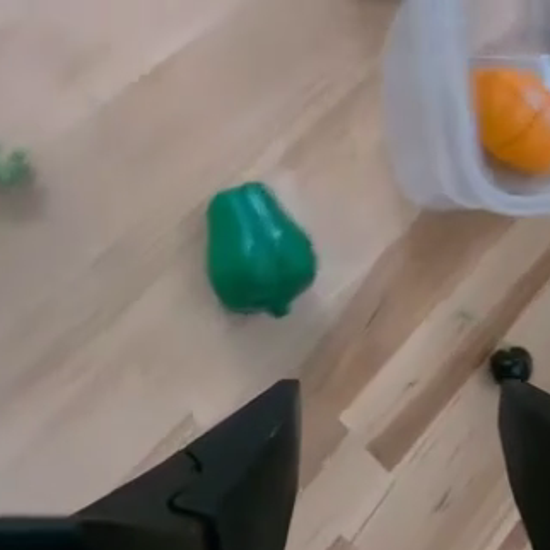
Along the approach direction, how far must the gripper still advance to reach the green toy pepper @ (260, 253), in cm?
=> 12.3 centimetres along the approach axis.
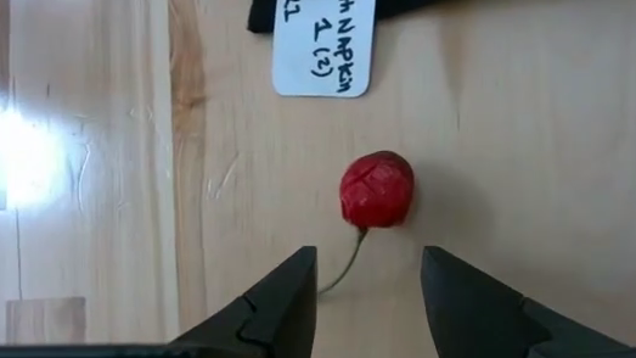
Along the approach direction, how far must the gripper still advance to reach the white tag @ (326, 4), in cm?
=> 5.3 centimetres along the approach axis.
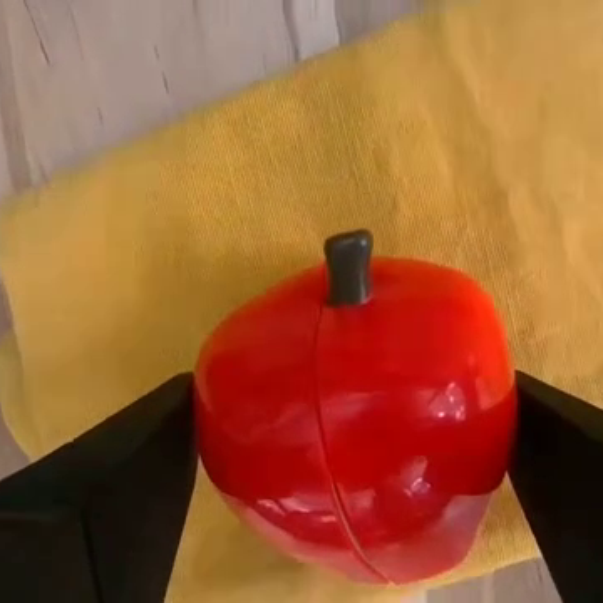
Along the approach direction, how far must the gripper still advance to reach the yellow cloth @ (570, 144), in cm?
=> 2.1 centimetres along the approach axis.
